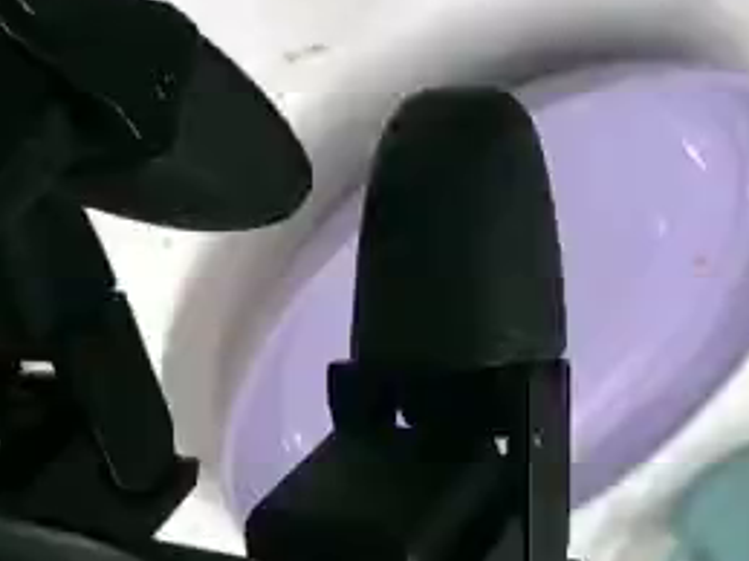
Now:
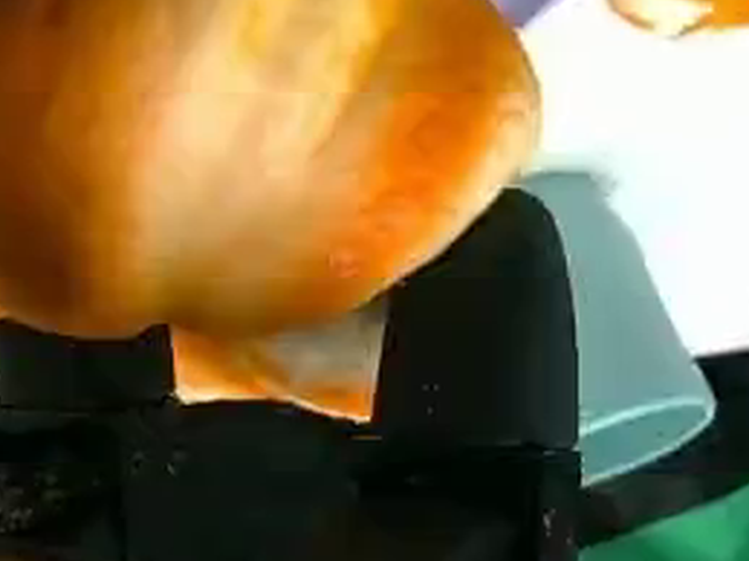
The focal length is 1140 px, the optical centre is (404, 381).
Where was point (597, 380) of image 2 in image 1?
out of view
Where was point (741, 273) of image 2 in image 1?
out of view
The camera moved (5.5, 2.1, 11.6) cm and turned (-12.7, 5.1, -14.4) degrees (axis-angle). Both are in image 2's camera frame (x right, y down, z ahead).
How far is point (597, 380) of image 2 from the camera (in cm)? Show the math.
Same point in image 1: out of view, so can't triangulate
Depth ≈ 35.8 cm
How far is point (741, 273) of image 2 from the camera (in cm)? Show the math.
Same point in image 1: out of view, so can't triangulate
Depth ≈ 54.0 cm
